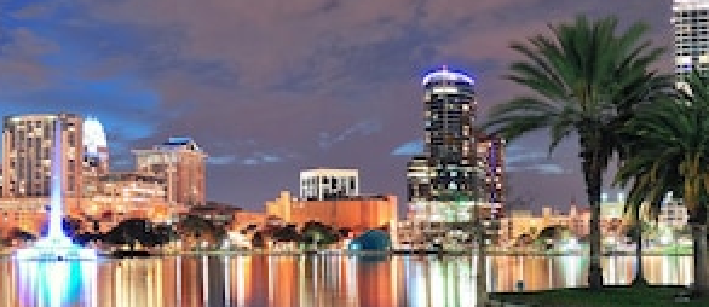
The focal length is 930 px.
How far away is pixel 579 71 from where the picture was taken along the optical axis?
40013 millimetres

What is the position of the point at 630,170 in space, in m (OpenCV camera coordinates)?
(10.75, 0.68, 36.34)

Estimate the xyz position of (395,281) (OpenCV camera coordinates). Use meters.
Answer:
(3.05, 9.52, 68.50)

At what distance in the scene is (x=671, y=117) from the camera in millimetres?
34538

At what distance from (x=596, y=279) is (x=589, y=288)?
0.97 meters

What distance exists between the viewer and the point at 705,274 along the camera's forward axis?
112 ft

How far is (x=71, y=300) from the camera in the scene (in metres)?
46.9

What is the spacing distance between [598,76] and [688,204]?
746 centimetres

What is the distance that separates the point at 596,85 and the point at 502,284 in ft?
97.4

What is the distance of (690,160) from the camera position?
3439 cm

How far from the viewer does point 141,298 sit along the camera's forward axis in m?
48.9

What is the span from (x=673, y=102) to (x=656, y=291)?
771 centimetres

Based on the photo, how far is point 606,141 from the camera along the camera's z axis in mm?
41372

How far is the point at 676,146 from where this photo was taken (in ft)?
115

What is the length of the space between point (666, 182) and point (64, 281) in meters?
47.9

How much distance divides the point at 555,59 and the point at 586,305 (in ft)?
39.2

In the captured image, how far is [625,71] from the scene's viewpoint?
4036cm

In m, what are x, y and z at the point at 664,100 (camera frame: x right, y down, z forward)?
(12.64, -2.14, 38.26)
